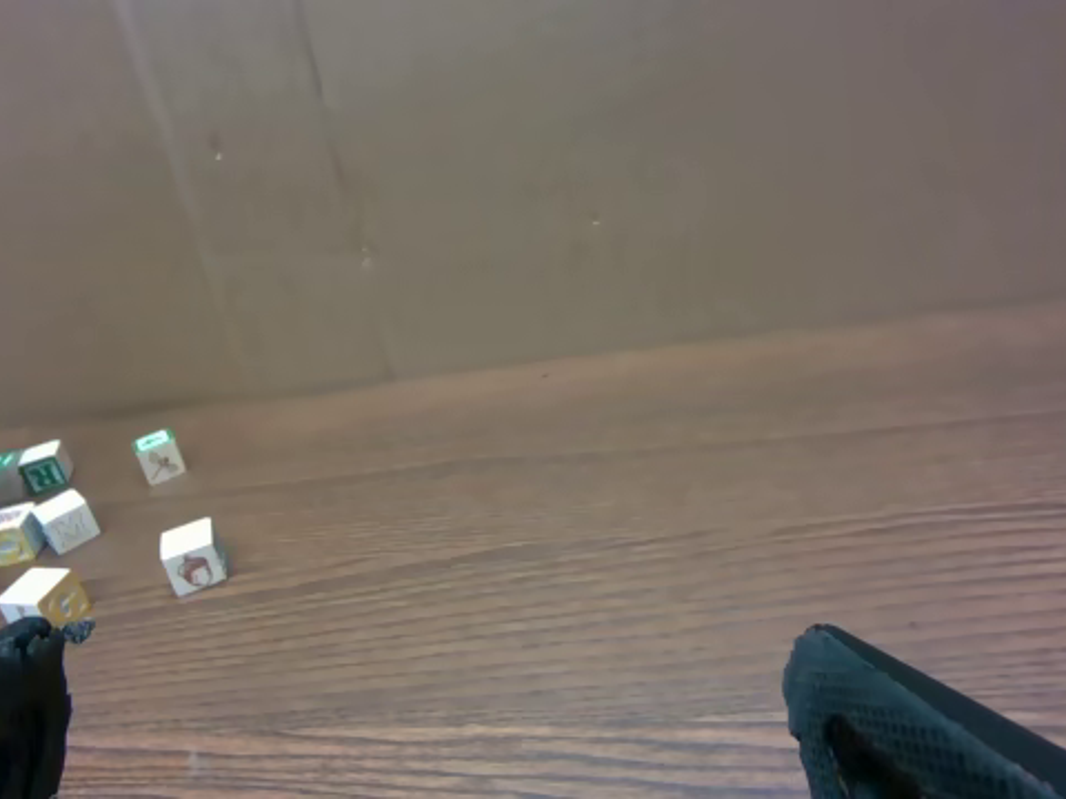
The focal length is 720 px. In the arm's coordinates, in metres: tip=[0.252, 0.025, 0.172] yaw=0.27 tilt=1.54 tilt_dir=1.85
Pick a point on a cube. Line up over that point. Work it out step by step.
Cube: at (192, 551)
Spot straight below the gripper: below the image
Error right in the image ~ -0.183 m
Error up in the image ~ 0.263 m
Image right, in the arm's axes = (cos(yaw), sin(yaw)) = (cos(0.27), sin(0.27)) = (0.964, 0.267)
Image up, in the arm's axes = (-sin(yaw), cos(yaw)) = (-0.267, 0.964)
Move = error right * image right + error up * image up = -0.183 * (0.964, 0.267) + 0.263 * (-0.267, 0.964) = (-0.247, 0.205) m
Goal = tip + move = (0.252, 0.025) + (-0.247, 0.205) = (0.005, 0.230) m
Distance to move = sqrt((-0.247)**2 + 0.205**2) = 0.321 m
Already lined up (within 0.02 m)? 0.321 >= 0.02, so no
